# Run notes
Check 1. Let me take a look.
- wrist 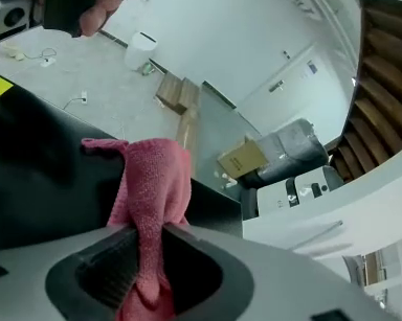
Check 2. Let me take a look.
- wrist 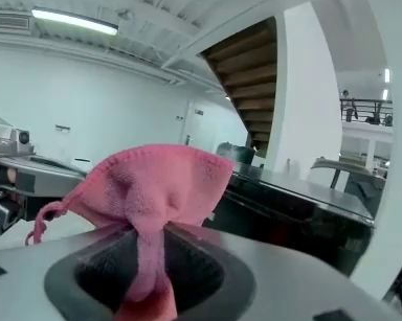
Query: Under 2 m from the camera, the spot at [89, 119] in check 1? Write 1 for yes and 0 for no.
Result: 1
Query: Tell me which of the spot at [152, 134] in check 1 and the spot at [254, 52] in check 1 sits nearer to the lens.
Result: the spot at [152, 134] in check 1
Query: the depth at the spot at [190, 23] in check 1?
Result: 2.12 m
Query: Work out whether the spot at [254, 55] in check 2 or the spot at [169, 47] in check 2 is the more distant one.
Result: the spot at [169, 47] in check 2
